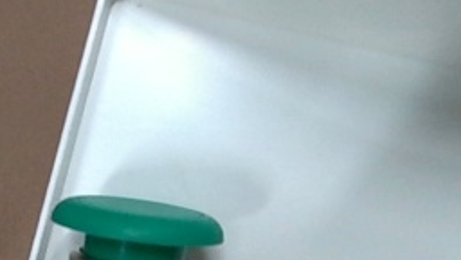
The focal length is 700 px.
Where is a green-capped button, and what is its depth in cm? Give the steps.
Position in the image: (137, 235)
Edges: (60, 224), (204, 245)
Span in the image = √((204 − 60)² + (245 − 224)²) = 146 px
Real span ≈ 3.1 cm
Depth = focal length × real span / span in the image = 700 × 3.1 / 146 = 14.9 cm
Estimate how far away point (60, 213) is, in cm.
15.2
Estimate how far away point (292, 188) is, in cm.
19.4
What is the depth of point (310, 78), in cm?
19.4
